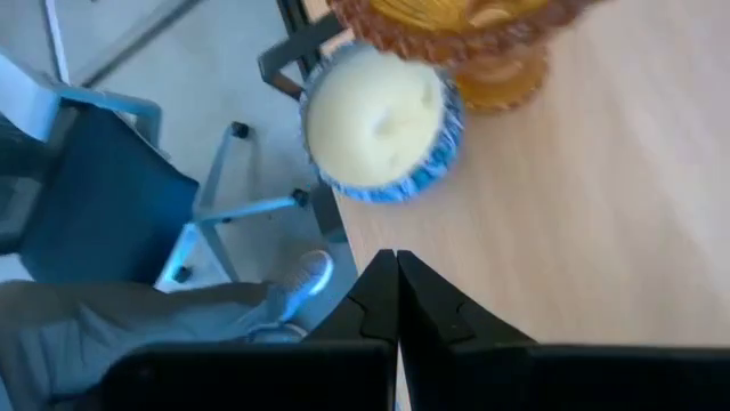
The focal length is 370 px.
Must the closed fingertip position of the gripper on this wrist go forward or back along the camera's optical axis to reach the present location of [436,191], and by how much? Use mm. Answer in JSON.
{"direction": "forward", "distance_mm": 49}

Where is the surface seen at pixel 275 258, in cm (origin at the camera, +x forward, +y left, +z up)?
(127.5, 30.2, -18.8)

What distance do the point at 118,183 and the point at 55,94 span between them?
28.6 centimetres

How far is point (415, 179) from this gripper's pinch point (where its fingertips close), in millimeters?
35

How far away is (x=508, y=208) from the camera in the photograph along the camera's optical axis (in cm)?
14.6

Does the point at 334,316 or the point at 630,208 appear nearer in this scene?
the point at 334,316

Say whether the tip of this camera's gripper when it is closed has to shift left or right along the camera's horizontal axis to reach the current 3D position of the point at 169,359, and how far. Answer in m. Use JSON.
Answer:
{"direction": "left", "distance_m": 0.029}

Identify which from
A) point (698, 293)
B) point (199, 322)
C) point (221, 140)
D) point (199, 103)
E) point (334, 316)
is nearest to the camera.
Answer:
point (334, 316)

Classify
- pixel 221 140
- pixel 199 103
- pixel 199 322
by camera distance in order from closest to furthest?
pixel 199 322
pixel 221 140
pixel 199 103

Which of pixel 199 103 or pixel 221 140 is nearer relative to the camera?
pixel 221 140

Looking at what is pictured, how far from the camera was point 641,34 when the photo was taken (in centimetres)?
13.3

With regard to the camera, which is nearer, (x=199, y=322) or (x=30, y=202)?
(x=199, y=322)

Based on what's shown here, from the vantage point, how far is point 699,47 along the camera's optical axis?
12.6 centimetres

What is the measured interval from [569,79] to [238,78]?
143.3 cm

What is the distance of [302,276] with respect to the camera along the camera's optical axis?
1198 mm

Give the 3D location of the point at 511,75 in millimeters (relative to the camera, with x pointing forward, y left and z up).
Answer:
(134, -54, 47)

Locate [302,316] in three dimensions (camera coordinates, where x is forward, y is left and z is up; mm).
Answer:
(1224, 200, -373)

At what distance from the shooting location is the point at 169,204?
84.7cm

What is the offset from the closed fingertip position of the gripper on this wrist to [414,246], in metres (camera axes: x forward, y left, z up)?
(0.051, -0.012, 0.000)

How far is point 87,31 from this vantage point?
1813mm

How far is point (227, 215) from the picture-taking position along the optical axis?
4.166ft

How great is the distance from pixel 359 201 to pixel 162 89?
1.70 m

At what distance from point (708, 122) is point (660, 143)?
0.01 meters

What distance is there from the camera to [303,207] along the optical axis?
1246 mm

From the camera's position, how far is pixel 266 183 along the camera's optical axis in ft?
4.30

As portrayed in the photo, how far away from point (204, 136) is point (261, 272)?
585 mm

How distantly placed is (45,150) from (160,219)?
38.4 cm
